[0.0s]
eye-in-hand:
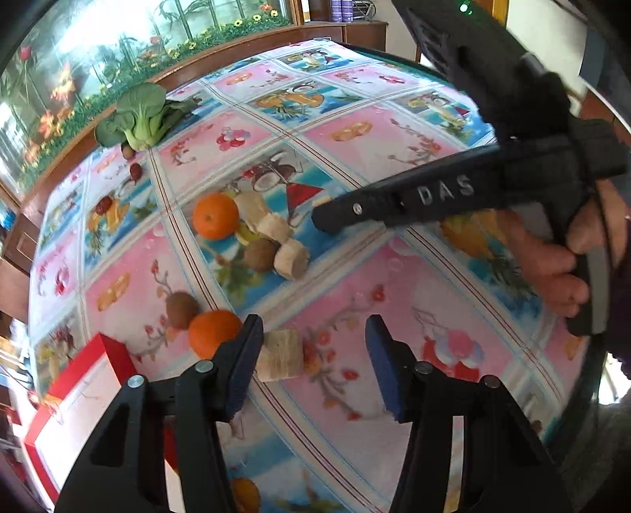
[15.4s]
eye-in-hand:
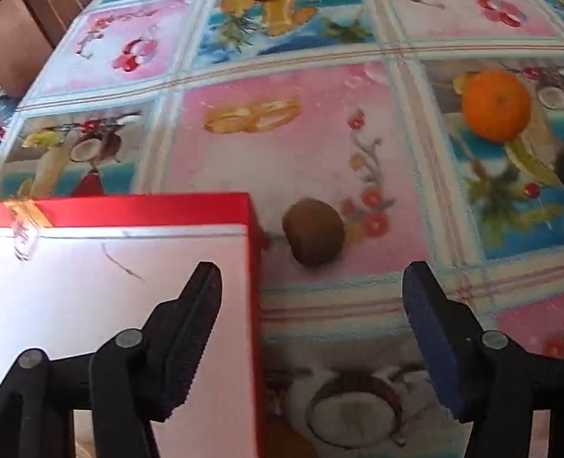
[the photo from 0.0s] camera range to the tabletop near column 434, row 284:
147 millimeters
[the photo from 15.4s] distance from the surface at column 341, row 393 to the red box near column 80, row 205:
135 millimeters
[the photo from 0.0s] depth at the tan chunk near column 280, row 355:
117 millimeters
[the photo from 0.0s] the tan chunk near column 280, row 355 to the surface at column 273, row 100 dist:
329 millimeters
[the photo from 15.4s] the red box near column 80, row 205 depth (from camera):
147 millimeters
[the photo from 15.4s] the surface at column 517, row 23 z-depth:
190 millimeters
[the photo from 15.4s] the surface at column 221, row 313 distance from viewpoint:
138 millimeters
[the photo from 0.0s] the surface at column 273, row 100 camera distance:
289 millimeters
